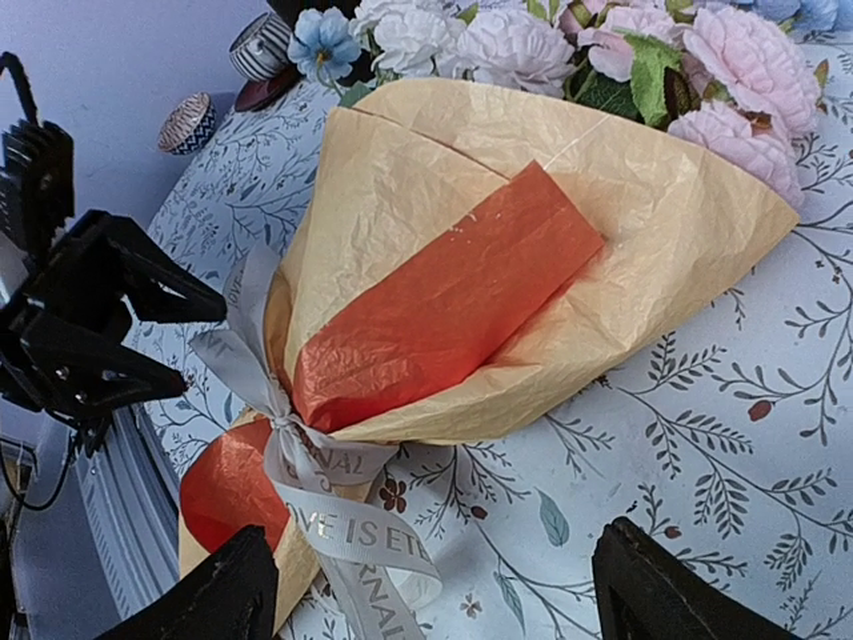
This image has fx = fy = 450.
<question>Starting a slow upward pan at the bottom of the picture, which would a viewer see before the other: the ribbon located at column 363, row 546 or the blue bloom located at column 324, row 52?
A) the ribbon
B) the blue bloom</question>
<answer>A)</answer>
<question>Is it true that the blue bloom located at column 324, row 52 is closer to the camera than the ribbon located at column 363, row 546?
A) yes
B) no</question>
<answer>B)</answer>
